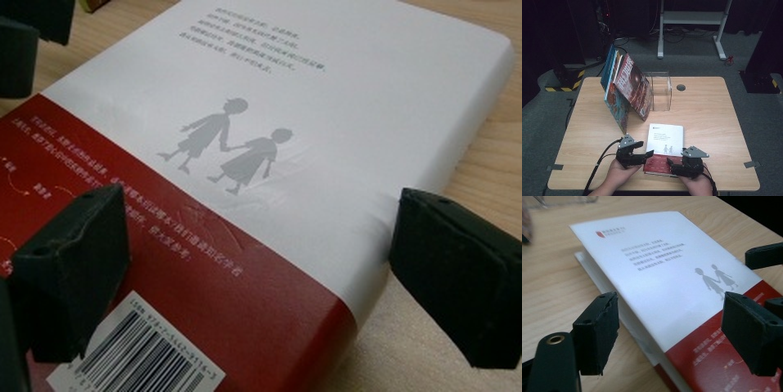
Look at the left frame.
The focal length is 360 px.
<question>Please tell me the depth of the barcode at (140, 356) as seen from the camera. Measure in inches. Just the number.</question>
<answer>3.0</answer>
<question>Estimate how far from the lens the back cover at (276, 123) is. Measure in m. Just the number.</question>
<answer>0.119</answer>
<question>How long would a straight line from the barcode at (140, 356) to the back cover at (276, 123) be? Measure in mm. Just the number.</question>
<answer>80</answer>
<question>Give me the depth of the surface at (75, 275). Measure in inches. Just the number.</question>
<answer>2.5</answer>
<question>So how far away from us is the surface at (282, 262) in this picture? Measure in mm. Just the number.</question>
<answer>89</answer>
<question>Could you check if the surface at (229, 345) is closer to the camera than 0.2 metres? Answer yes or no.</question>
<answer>Yes</answer>
